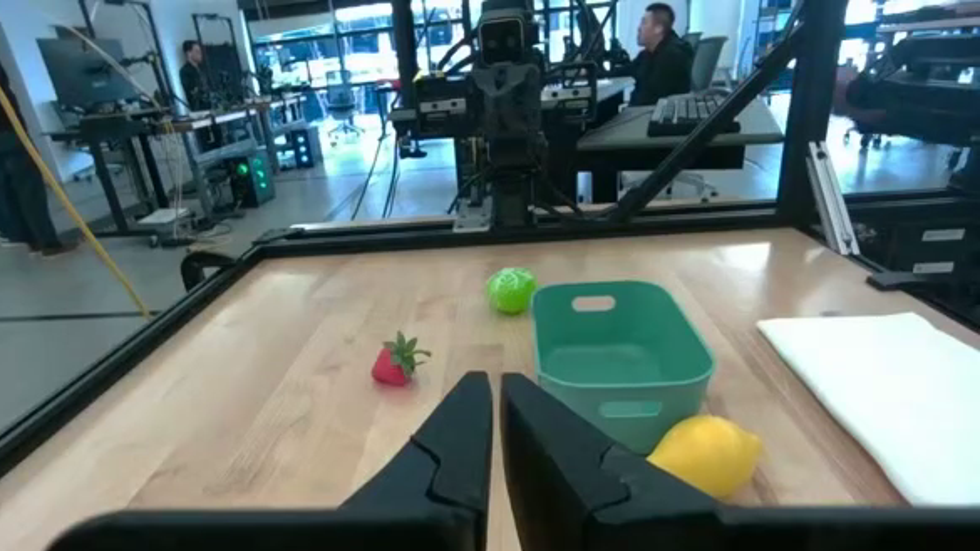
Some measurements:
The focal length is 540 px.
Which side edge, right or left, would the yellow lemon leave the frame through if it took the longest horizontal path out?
left
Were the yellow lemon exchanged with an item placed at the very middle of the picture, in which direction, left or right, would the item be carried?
right
